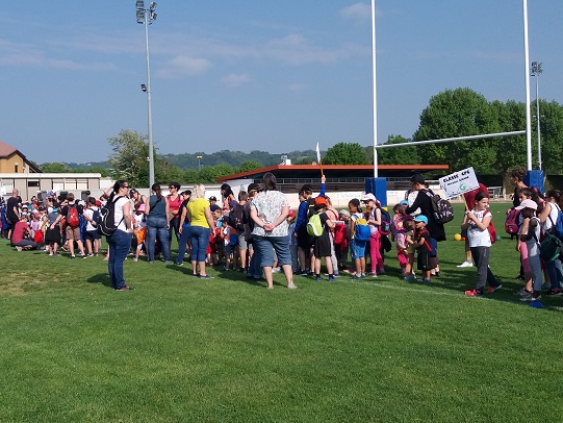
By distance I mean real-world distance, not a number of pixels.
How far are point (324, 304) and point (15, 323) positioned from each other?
3996 millimetres

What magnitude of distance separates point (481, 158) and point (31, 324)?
71014 mm

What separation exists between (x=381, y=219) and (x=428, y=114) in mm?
66658

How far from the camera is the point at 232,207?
43.0 feet

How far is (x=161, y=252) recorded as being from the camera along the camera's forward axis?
52.6ft

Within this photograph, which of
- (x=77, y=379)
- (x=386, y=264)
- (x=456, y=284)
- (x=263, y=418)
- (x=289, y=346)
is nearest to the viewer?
(x=263, y=418)

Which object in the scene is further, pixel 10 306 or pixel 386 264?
pixel 386 264

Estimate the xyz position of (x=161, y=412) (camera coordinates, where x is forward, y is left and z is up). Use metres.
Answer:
(4.77, 0.89, -1.49)

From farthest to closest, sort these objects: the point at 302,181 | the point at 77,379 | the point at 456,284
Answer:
the point at 302,181 → the point at 456,284 → the point at 77,379

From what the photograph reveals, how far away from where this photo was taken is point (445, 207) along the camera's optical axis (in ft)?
37.5

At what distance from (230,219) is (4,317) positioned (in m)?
5.44

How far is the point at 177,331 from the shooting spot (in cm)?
719

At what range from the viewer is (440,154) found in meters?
73.7

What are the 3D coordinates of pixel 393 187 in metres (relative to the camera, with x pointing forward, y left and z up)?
(63.20, -10.74, 2.37)

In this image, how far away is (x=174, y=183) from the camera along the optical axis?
15323 mm

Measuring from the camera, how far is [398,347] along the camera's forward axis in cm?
657

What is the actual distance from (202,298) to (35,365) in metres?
3.67

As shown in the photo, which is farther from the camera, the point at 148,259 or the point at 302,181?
the point at 302,181

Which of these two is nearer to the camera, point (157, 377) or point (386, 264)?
point (157, 377)

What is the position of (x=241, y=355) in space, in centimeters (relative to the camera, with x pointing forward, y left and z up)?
(625, 39, -140)

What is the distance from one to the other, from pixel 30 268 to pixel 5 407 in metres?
9.27

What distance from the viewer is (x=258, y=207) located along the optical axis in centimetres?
1024

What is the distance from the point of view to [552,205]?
9379mm
